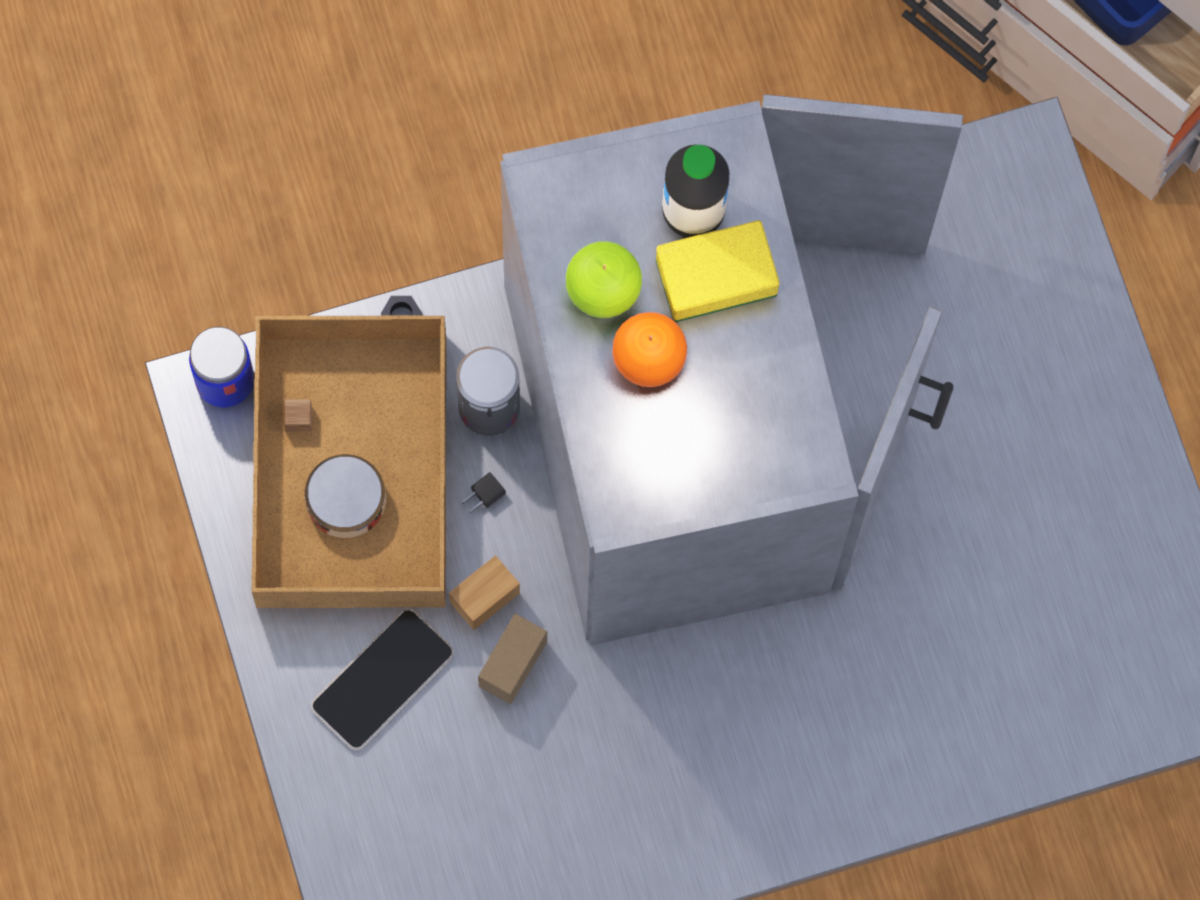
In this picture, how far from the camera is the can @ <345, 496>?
Somewhere near 4.28 meters.

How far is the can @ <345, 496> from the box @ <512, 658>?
roughly 0.25 meters

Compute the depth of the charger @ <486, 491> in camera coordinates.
Looks like 4.31 meters.

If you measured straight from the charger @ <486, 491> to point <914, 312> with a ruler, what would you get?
About 0.50 meters.

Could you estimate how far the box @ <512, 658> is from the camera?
Somewhere near 4.23 meters.

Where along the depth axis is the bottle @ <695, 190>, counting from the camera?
3.87 meters from the camera.

